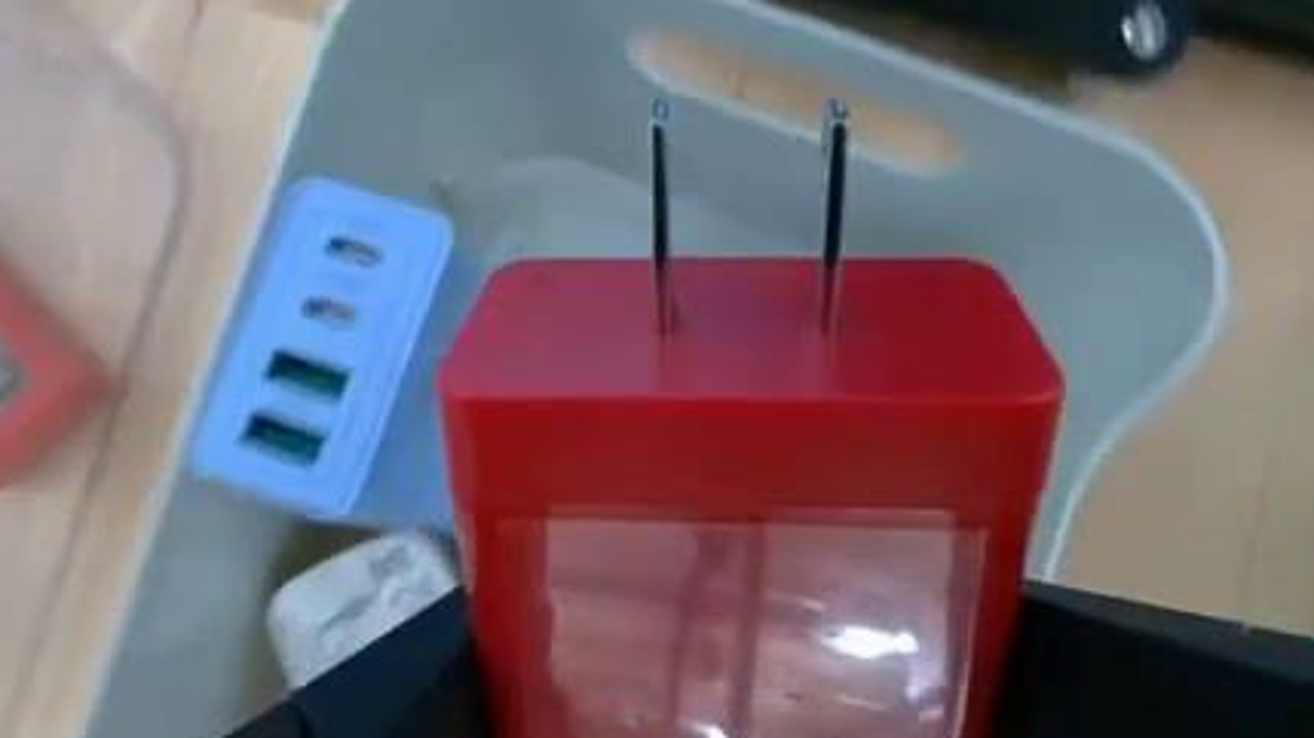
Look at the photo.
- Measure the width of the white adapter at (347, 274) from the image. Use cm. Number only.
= 2.4
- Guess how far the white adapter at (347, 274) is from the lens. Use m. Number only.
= 0.143
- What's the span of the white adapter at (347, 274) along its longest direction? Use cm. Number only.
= 4.6
